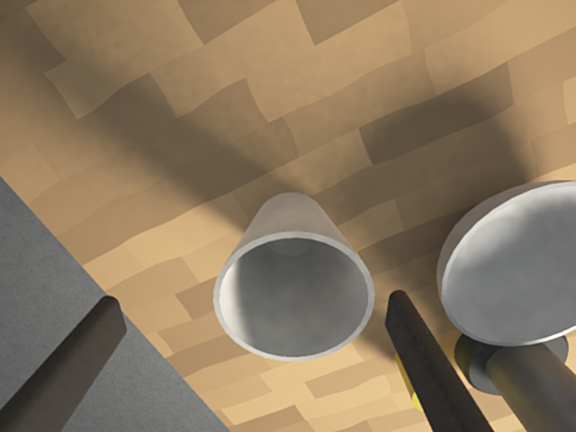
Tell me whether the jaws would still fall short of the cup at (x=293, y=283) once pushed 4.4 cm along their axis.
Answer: Yes.
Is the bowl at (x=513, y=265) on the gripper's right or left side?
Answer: Right, no doubt.
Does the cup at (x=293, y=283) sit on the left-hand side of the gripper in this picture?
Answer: No.
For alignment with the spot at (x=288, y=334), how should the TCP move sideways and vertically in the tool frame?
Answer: That's 1.2 cm to the right and 5.9 cm down.
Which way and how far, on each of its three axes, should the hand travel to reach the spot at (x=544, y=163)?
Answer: Move the gripper 19.6 cm to the right, 2.4 cm up and 12.1 cm forward.
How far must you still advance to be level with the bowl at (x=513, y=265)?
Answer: 11.8 cm or so.
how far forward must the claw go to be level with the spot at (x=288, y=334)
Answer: About 4.9 cm, forward only.
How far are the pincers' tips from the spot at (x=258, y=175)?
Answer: 12.5 cm, roughly.
